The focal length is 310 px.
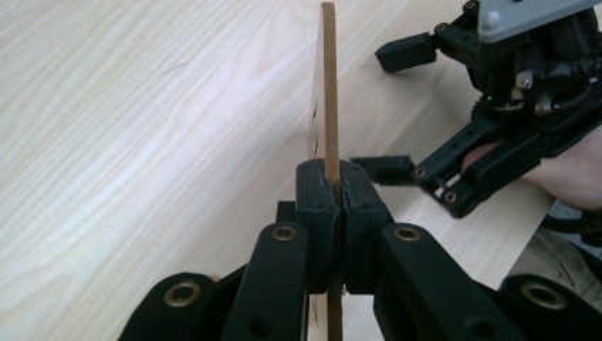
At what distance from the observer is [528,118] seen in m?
0.153

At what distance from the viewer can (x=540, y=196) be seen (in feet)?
0.786

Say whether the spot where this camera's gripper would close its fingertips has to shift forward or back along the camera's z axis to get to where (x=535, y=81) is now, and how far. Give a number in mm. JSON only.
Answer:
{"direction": "forward", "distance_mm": 19}

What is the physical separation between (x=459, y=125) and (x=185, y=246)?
9.21 inches

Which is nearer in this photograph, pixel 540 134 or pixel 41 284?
pixel 540 134

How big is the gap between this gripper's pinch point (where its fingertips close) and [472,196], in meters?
0.092

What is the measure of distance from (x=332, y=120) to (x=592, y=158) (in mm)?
164

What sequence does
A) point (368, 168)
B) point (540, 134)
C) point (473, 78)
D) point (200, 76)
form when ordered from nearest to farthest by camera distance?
point (540, 134), point (368, 168), point (473, 78), point (200, 76)

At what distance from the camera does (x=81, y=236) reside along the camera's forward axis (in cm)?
21.8

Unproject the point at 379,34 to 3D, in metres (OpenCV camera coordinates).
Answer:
(0.070, -0.118, 0.268)

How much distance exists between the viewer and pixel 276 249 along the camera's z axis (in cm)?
6.9

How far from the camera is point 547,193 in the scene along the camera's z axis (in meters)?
0.240

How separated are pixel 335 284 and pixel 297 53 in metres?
0.219

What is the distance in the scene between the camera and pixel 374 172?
192 millimetres

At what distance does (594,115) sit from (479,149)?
5.0cm

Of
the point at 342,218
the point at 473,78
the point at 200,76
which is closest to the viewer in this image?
the point at 342,218

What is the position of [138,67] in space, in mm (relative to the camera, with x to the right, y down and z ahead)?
(-131, -83, 249)

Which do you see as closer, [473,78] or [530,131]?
[530,131]

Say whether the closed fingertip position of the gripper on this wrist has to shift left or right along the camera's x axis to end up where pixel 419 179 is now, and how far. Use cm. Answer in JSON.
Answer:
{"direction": "right", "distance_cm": 5.7}

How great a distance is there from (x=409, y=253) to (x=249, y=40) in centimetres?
24.2

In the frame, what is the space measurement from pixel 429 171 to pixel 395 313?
0.119 meters

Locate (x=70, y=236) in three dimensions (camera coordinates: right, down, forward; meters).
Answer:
(-0.164, 0.048, 0.217)

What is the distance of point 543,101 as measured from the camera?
5.45 inches

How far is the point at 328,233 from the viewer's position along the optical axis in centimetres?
8.1

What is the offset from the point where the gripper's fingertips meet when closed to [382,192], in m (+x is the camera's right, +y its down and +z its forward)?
(0.053, 0.011, 0.123)

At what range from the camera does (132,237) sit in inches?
8.63
